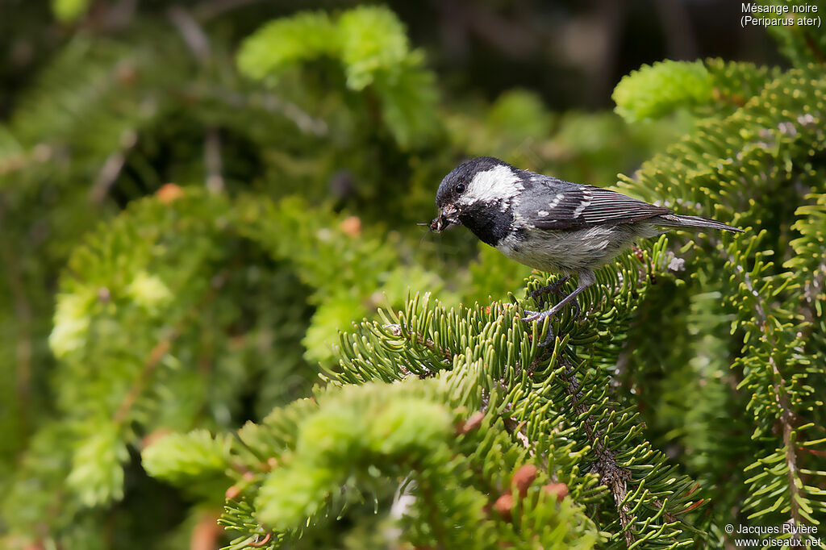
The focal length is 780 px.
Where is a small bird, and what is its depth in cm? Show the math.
Location: (549, 221)
Endpoints: (438, 202), (740, 231)
Span in pixels = √((740 − 438)² + (231 − 202)²) = 303 px
Physical span ≈ 11.3 cm
Distance from the camera = focal length × physical span / span in pixels = 780 × 11.3 / 303 = 29.1 cm
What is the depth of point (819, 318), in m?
0.23
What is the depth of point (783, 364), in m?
0.22
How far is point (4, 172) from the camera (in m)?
0.36
